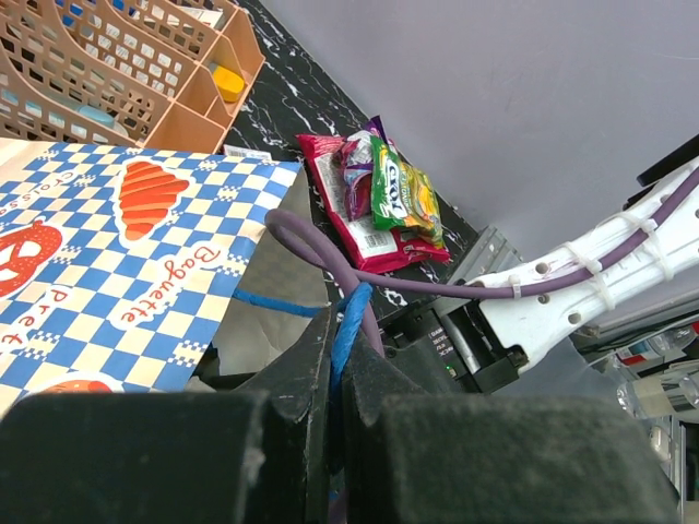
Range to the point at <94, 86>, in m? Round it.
0.47 meters from the camera.
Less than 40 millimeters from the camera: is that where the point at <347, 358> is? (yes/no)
no
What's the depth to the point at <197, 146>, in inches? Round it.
20 inches, roughly.
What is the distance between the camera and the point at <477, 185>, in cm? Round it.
Roughly 81 centimeters from the viewpoint.
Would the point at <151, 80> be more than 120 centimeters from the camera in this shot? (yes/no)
no
